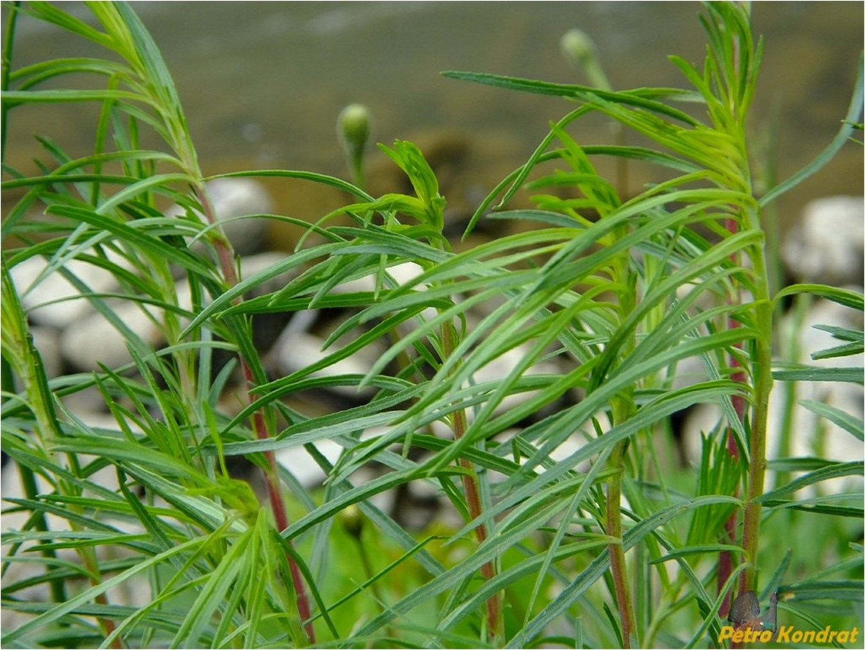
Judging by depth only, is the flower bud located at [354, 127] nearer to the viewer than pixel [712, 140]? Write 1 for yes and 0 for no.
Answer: 0
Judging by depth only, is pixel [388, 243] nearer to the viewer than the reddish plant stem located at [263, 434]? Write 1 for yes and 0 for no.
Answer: 1
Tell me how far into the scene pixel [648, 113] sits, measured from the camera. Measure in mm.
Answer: 315 mm, roughly.
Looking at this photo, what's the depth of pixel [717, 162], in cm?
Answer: Looks like 31.3 cm.
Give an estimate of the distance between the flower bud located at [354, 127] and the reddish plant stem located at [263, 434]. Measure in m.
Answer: Approximately 0.139 m.
